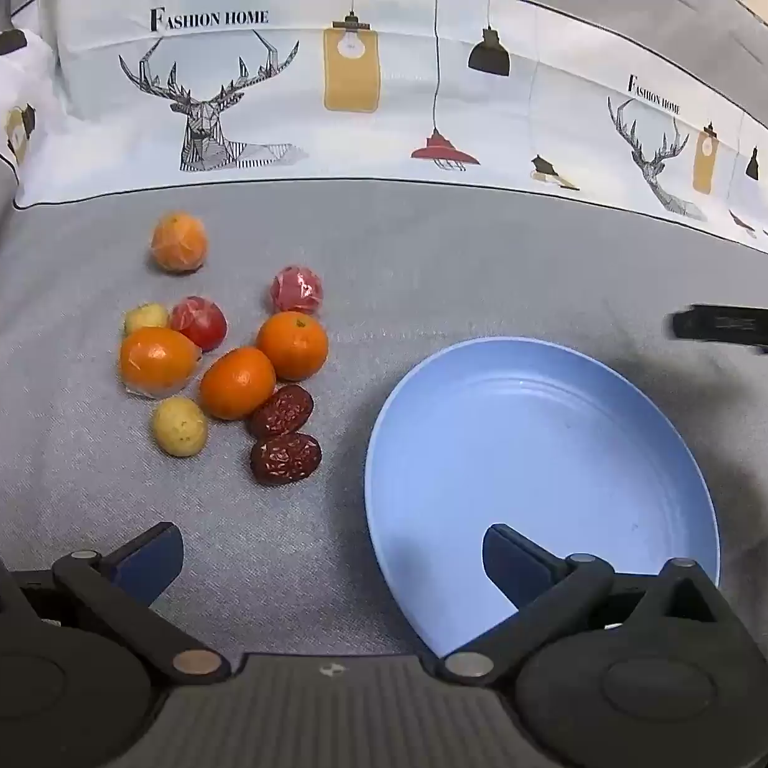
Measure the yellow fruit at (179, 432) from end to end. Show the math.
Physical size ≈ 2.7 cm
Opposite edges: (179, 397), (179, 456)
Size in pixels = 456 - 397 = 59 px
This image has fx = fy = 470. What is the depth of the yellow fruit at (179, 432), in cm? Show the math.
Distance = focal length × physical size / size in pixels = 470 × 2.7 / 59 = 21.5 cm
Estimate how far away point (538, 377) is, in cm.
24.5
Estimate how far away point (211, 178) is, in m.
0.37
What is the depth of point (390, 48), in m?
0.39
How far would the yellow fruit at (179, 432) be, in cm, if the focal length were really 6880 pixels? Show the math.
Distance = focal length × physical size / size in pixels = 6880 × 2.7 / 59 = 314.8 cm
